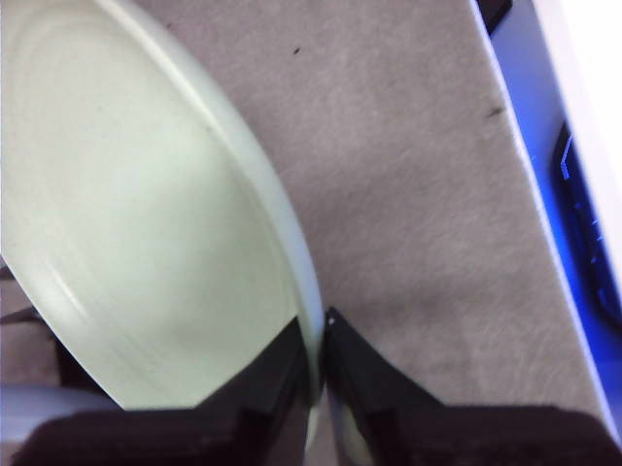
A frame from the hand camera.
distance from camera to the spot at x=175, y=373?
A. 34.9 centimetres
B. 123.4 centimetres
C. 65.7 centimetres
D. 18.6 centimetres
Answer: D
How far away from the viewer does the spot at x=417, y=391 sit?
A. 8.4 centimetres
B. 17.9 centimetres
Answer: A
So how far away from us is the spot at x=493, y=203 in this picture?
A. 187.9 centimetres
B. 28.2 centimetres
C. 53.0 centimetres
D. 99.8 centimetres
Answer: B
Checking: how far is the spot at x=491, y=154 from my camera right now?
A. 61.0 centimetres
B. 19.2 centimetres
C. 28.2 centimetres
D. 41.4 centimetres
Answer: C
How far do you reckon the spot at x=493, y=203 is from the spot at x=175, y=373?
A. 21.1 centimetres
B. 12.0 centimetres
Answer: A
